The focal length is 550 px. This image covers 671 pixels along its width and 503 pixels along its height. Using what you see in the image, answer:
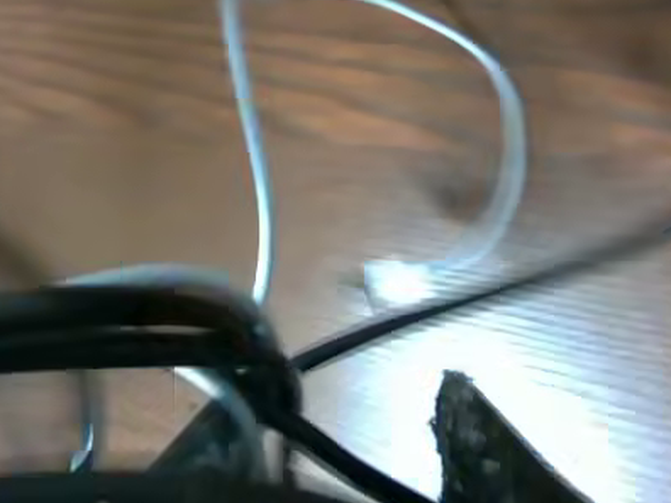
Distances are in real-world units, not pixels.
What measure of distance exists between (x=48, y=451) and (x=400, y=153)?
1.120ft

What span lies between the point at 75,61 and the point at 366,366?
0.242m

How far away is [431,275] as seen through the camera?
0.233m

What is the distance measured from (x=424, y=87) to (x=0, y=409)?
15.63 inches

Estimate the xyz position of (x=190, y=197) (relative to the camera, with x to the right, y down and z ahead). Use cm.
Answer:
(-7.7, -2.9, 29.0)

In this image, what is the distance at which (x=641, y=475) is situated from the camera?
207 mm

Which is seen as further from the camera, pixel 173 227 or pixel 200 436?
pixel 173 227

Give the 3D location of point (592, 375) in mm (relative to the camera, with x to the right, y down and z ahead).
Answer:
(97, 47, 209)

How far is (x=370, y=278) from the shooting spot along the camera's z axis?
247 millimetres

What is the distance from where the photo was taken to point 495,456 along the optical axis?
0.233 feet

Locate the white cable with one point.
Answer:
(261, 192)

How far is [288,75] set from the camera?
0.250m

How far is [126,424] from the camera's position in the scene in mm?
348

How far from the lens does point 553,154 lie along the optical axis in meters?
0.203

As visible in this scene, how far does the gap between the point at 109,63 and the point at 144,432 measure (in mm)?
220

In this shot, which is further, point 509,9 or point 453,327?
point 453,327

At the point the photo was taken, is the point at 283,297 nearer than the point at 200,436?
No

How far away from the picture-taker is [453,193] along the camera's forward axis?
22.3 centimetres
